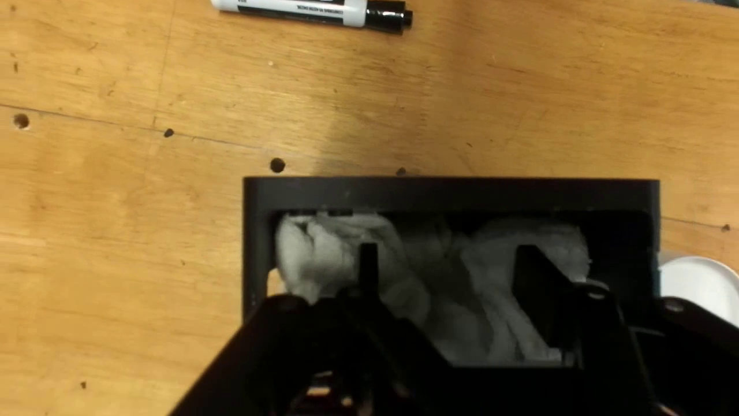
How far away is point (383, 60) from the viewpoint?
269 mm

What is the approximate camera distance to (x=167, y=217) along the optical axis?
0.863ft

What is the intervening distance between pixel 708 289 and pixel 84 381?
0.33m

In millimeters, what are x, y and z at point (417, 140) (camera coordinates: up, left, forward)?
(45, -29, 268)

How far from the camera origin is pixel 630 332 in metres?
0.10

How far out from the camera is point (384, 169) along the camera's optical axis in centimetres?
26.7

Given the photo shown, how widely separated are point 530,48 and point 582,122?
58mm

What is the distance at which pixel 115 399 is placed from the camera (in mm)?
260

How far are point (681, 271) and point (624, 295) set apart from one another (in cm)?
5.4

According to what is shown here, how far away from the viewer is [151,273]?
26.2 centimetres

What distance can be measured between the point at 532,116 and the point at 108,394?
12.42 inches

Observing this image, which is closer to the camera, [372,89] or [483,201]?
[483,201]

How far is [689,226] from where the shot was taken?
0.27 m

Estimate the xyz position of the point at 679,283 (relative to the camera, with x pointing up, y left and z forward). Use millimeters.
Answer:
(-31, -129, 177)

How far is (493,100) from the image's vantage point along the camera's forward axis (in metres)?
0.27

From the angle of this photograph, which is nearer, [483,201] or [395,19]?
[483,201]

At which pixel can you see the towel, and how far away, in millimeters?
[323,249], 158 millimeters
